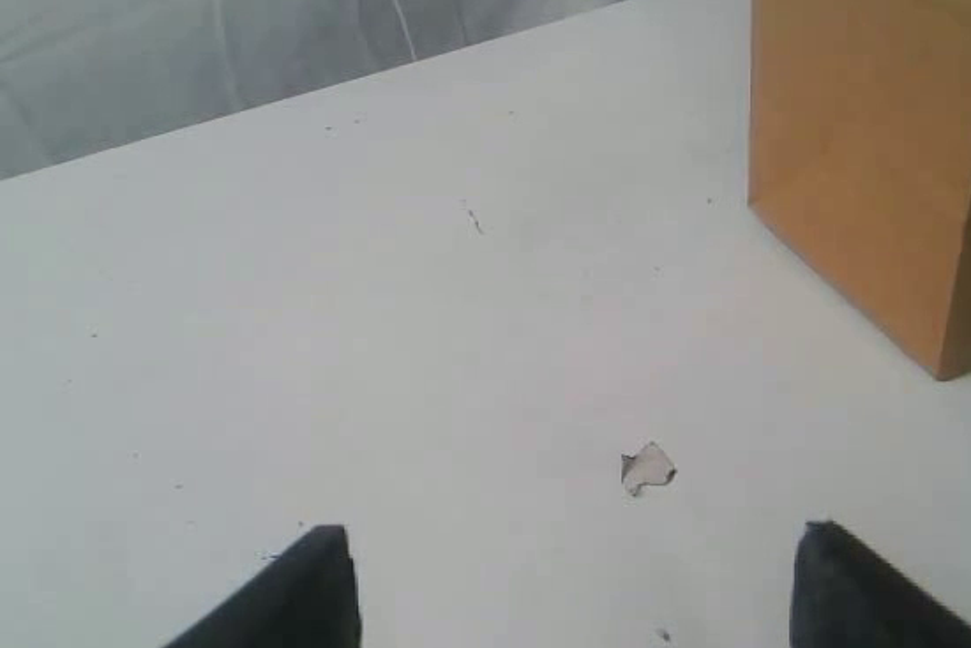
From the wrist cam's viewpoint, getting the tool on the bag near (918, 147) means going up.
To bring the tool in line with the bag near (918, 147), nudge it right.
Only counting the approach direction, the bag near (918, 147) is forward of the fingertip plane by 20.0 centimeters.
